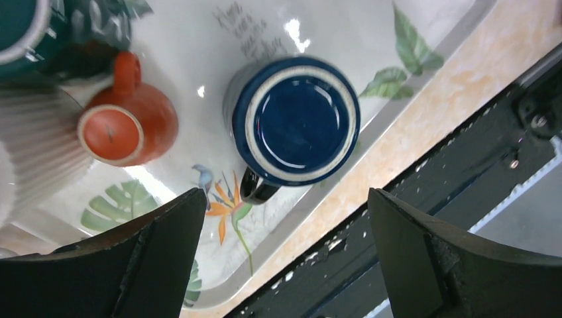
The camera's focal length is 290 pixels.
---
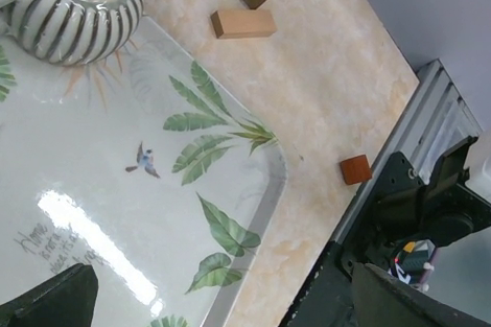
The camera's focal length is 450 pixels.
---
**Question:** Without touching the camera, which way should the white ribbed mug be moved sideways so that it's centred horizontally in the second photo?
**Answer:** right

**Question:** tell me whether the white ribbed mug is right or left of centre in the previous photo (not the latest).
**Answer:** left

